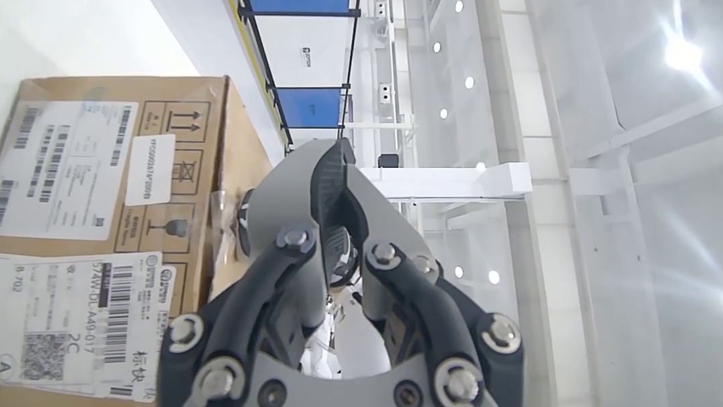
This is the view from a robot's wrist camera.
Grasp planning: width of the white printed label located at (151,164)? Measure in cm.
2.9 cm
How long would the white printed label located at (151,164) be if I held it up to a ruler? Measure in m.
0.047 m
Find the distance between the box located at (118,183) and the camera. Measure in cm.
20.6 cm
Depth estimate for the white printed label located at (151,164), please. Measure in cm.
21.1 cm
